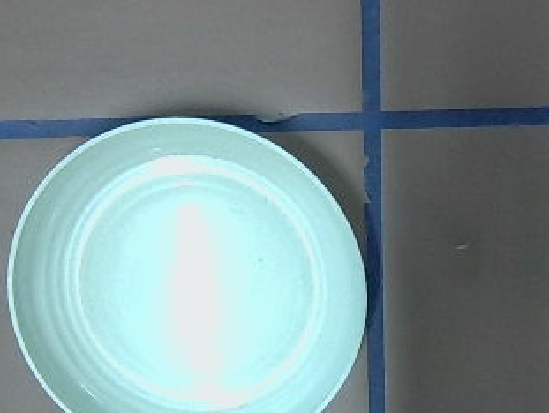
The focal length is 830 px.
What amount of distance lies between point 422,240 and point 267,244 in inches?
3.46

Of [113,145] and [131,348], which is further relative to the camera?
[131,348]

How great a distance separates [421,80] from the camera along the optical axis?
1.475 ft

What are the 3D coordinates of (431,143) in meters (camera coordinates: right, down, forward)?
(0.087, -0.035, 0.455)

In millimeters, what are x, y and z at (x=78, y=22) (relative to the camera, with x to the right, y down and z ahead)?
(-104, -99, 465)

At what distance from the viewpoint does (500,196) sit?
0.455 meters

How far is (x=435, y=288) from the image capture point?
1.534 ft

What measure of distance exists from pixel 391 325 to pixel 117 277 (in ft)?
0.521

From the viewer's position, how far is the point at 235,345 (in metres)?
0.479

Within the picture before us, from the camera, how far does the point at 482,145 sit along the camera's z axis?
452 mm

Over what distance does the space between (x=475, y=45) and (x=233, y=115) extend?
0.450 ft

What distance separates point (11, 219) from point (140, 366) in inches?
4.35

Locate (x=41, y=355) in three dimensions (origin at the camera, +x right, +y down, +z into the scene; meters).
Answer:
(-0.131, 0.085, 0.478)

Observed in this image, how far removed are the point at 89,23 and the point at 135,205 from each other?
10.0 centimetres

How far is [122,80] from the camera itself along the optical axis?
1.532 feet

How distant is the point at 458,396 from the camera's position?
1.565 feet

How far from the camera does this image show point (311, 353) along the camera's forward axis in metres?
0.470

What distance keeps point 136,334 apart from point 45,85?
0.483ft

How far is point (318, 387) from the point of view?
466mm

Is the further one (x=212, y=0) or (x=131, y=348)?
(x=131, y=348)
